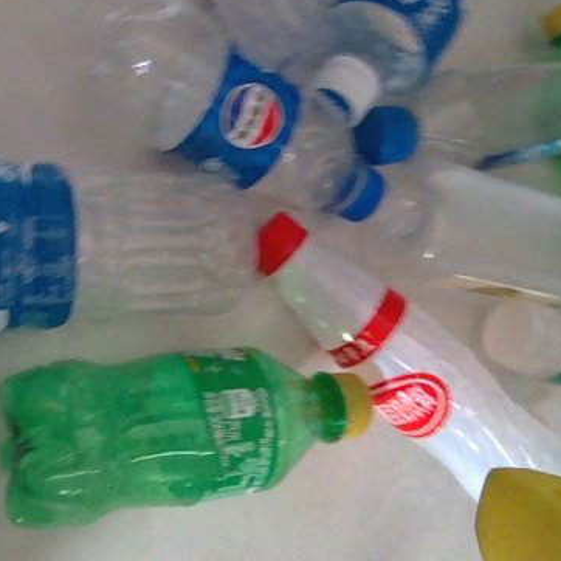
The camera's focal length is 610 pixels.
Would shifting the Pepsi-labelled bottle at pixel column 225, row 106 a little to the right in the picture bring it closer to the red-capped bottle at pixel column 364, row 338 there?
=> yes
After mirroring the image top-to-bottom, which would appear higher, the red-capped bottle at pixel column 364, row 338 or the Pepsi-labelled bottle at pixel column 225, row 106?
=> the red-capped bottle
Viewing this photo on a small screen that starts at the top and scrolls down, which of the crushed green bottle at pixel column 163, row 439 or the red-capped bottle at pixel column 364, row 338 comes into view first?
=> the red-capped bottle
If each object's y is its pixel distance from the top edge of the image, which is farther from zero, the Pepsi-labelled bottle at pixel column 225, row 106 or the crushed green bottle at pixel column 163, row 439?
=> the crushed green bottle
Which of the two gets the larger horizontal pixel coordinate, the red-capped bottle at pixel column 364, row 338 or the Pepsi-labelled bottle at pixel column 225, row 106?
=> the red-capped bottle
